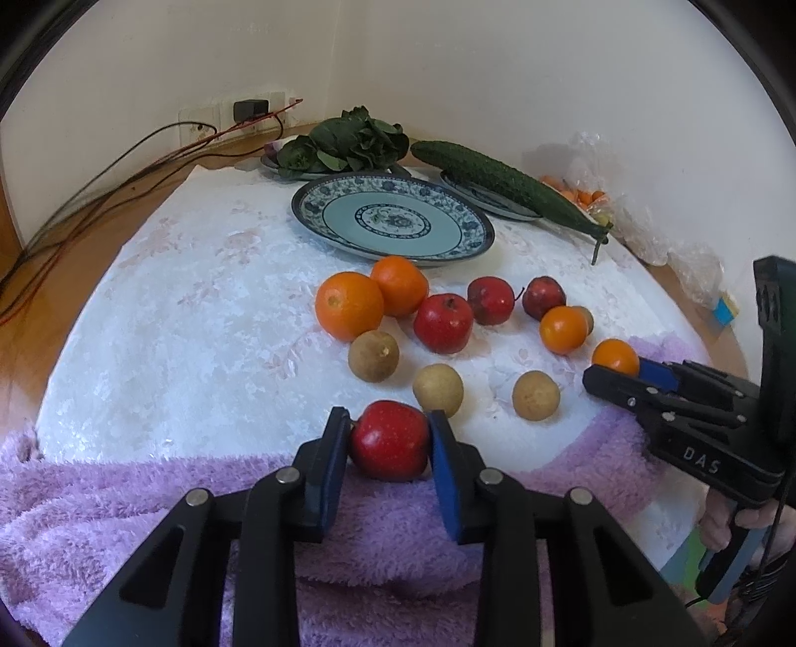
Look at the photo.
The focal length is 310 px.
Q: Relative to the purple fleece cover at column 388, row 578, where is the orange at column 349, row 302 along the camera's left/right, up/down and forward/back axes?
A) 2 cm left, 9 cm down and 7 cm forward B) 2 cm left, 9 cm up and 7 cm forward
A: B
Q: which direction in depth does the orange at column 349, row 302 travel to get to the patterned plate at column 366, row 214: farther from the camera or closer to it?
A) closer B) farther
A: B
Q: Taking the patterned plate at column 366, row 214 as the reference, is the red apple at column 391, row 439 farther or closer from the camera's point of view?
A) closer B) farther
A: A
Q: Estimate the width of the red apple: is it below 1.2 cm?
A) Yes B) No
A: B
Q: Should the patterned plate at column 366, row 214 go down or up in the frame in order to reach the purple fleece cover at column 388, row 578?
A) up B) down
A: B
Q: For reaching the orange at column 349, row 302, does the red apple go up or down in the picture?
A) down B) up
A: B
